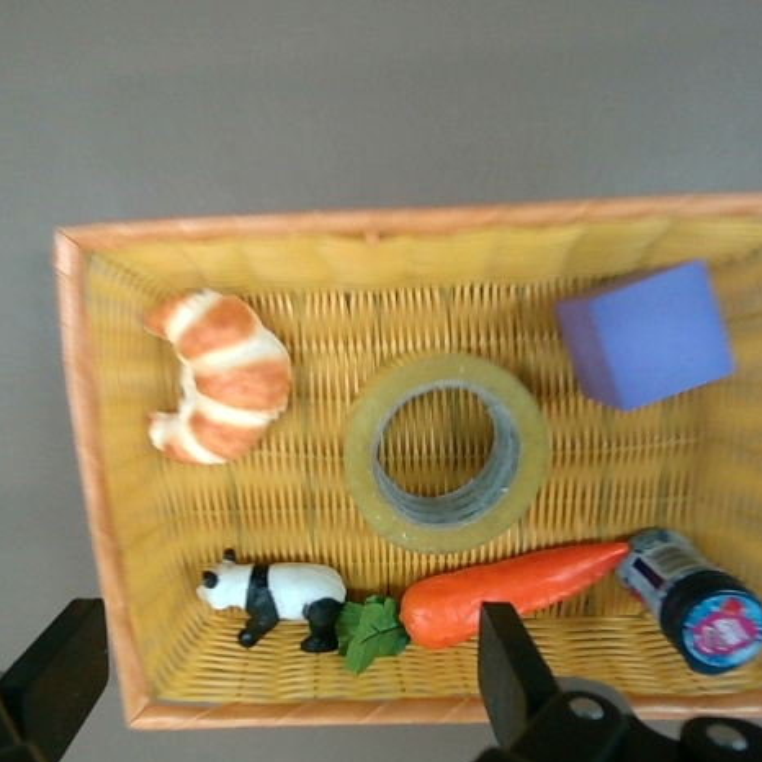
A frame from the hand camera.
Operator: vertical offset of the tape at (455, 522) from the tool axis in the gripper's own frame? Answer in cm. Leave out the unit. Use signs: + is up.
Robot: -2.4
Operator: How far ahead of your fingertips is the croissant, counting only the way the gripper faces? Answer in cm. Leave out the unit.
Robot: 18.3
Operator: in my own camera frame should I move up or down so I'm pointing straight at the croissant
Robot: up
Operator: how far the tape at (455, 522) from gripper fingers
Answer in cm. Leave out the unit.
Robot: 20.8
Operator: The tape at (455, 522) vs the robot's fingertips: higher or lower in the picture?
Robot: higher
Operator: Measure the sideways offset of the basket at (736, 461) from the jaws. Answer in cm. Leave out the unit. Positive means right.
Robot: +24.9
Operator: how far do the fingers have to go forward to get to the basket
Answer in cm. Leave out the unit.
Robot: 21.0
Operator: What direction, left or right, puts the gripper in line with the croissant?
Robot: left
